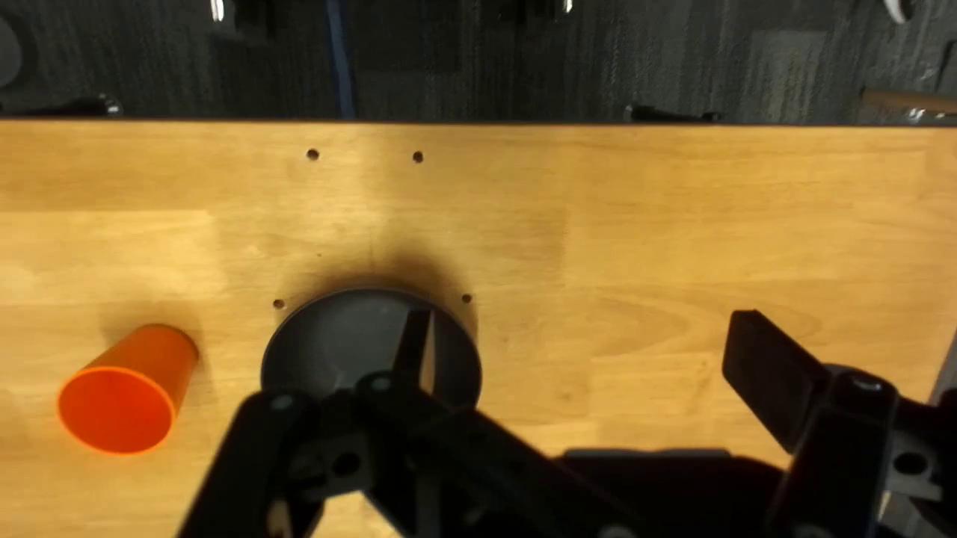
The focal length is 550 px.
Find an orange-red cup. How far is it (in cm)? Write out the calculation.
Pixel: (121, 397)
Endpoints: (104, 352), (166, 435)
Size in the image = √((166 − 104)² + (435 − 352)²) = 104 px
Physical size ≈ 7.8 cm
Distance = focal length × physical size / size in the image = 550 × 7.8 / 104 = 41.2 cm
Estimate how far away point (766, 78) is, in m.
1.230
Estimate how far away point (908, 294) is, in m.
0.547
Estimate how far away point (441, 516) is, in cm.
9.9
